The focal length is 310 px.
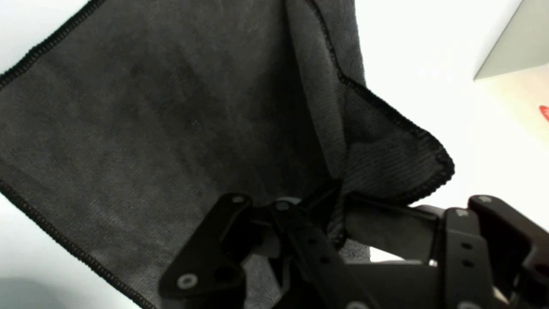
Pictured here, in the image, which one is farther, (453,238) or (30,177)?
(30,177)

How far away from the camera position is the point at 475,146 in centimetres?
27.3

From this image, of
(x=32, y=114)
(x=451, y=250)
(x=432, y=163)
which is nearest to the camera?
(x=451, y=250)

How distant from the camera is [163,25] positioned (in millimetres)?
207

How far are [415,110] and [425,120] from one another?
0.012 m

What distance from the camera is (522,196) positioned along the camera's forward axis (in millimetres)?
290

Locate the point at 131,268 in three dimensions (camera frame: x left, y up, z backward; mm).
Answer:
(96, -75, -208)

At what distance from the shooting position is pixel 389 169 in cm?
15.1

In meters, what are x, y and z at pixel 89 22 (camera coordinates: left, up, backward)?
(0.118, 0.083, -0.198)

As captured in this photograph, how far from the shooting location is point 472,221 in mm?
114

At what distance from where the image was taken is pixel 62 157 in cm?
19.7

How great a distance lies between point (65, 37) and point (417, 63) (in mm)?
253

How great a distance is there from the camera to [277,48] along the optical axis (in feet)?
0.735

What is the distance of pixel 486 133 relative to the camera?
0.904 feet

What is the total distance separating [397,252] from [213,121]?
0.469 ft

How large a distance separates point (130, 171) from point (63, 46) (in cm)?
8.7

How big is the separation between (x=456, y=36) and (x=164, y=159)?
0.252 m

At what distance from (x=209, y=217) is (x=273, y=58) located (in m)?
0.143

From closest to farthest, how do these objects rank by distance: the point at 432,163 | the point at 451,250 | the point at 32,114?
the point at 451,250 < the point at 432,163 < the point at 32,114

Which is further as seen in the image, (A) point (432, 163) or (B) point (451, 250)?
(A) point (432, 163)

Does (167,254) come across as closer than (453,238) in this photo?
No

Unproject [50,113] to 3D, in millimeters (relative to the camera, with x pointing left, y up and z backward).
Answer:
(140, 26, -195)

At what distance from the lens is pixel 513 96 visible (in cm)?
25.6
